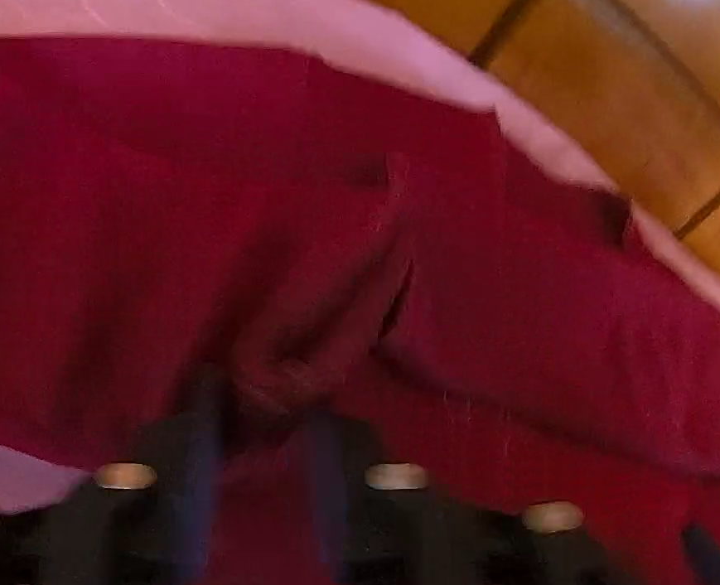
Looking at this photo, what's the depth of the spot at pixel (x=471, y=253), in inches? 8.9 in.
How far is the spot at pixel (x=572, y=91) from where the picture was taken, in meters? 0.447 m.
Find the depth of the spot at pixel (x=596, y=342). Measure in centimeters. 25.3 cm.
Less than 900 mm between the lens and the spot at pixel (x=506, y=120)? Yes.
